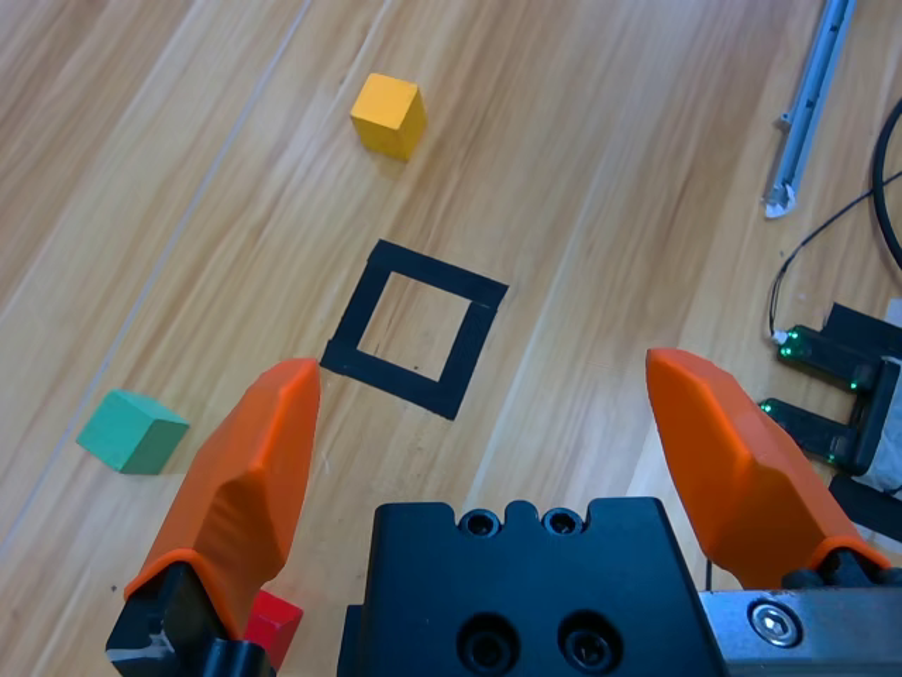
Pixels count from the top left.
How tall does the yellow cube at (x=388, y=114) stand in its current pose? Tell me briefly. It's 4.2 cm tall.
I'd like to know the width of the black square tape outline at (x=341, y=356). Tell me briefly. Looks like 10.0 cm.
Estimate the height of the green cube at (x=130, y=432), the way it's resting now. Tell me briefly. It's 4.1 cm tall.
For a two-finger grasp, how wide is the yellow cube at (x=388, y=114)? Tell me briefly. It measures about 5.2 cm.
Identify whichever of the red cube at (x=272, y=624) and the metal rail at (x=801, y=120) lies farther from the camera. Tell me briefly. The metal rail is the more distant one.
